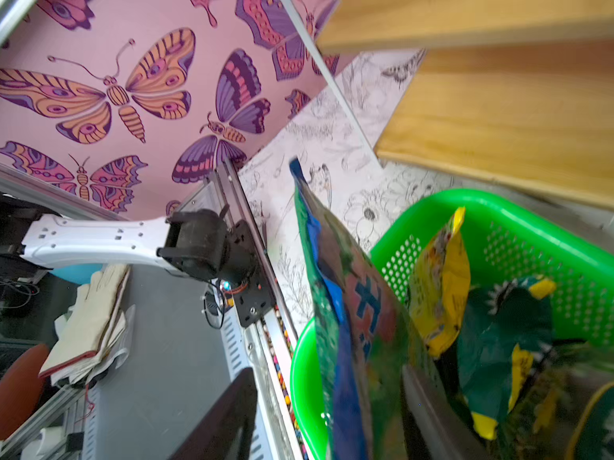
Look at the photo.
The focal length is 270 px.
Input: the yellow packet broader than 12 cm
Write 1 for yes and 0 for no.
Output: 0
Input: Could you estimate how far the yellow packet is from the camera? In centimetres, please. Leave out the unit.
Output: 20.5
